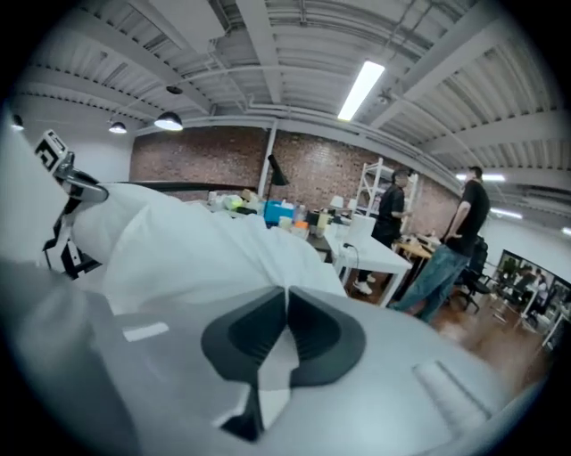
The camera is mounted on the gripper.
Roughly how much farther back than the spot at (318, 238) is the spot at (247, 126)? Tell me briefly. 170 cm.
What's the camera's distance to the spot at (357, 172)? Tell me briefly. About 268 cm.
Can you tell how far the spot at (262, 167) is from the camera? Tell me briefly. The spot at (262, 167) sits about 286 cm away.
